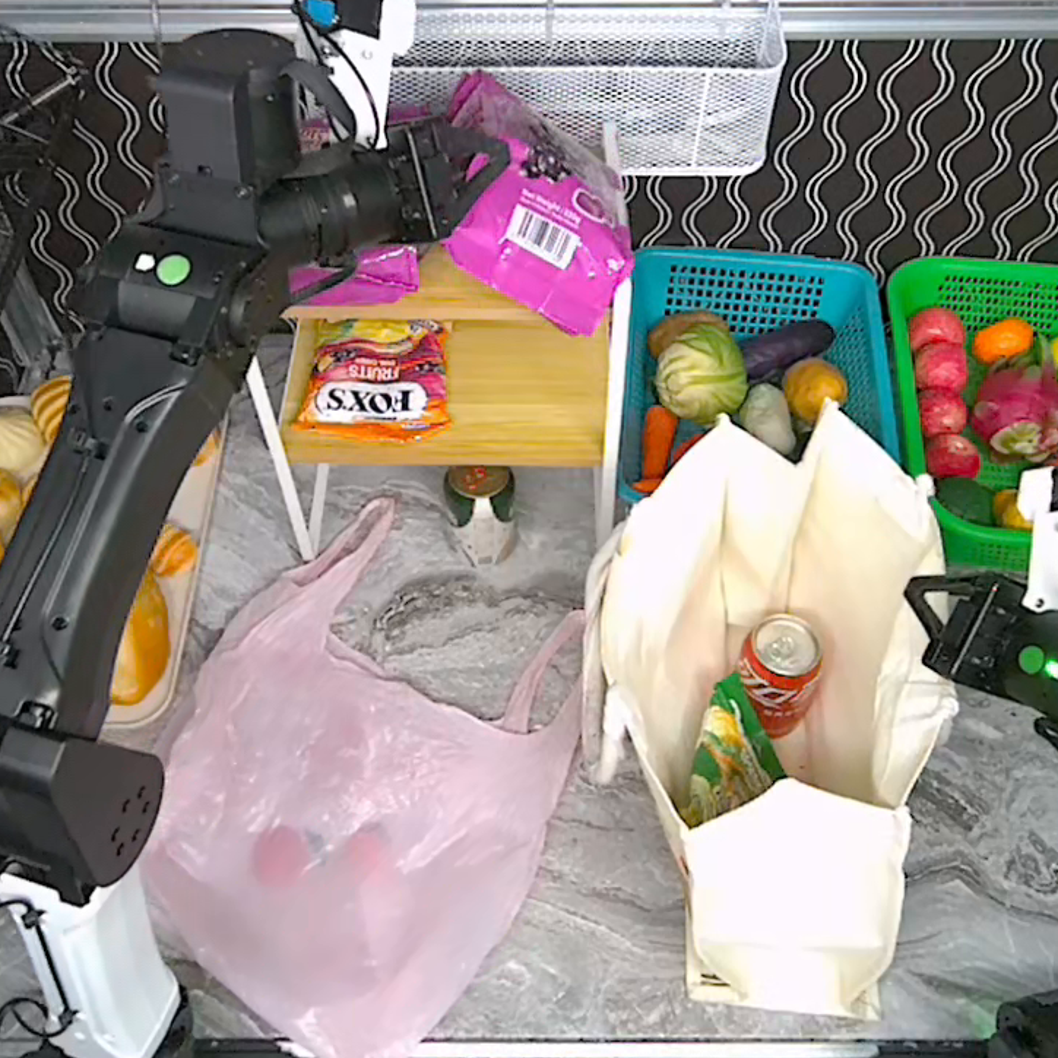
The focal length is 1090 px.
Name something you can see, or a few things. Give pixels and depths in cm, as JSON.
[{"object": "cream canvas tote bag", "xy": [791, 897], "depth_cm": 66.5}, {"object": "green yellow candy bag", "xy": [735, 759], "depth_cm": 82.3}, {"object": "red soda can", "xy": [782, 653], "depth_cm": 86.2}, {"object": "pink plastic bag", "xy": [360, 835], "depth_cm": 88.2}, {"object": "teal plastic basket", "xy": [848, 295], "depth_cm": 116.6}, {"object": "pink dragon fruit", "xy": [1017, 406], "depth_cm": 105.6}]
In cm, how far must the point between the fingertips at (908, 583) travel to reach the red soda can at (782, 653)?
15.8
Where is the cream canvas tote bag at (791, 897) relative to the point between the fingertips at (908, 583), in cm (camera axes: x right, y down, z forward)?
-9.5, 18.4, -6.5
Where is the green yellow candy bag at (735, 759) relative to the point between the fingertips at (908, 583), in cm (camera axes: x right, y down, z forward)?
-9.5, 14.3, 9.4
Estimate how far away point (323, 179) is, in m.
0.593
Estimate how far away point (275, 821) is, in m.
0.886
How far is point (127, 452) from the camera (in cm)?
48.9
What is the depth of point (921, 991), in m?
0.815
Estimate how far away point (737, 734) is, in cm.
84.0
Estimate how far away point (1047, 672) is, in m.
0.597
